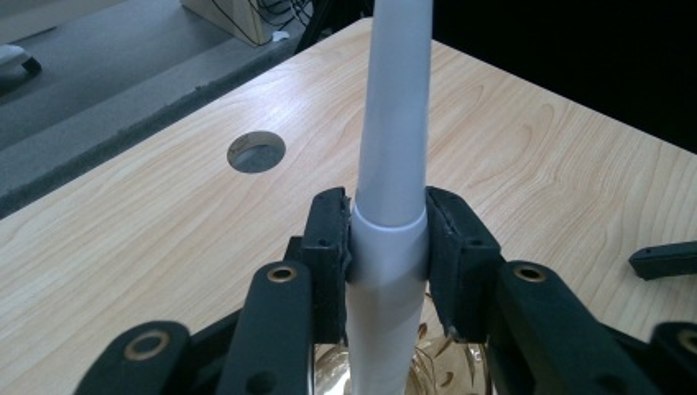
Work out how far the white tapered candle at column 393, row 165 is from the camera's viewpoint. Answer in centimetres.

~8.3 centimetres

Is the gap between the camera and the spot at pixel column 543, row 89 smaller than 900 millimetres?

Yes

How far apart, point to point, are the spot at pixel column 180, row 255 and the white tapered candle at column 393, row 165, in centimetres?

~21.2 centimetres

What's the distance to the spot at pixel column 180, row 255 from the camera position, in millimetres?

~246 millimetres

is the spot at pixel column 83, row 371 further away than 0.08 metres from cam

Yes

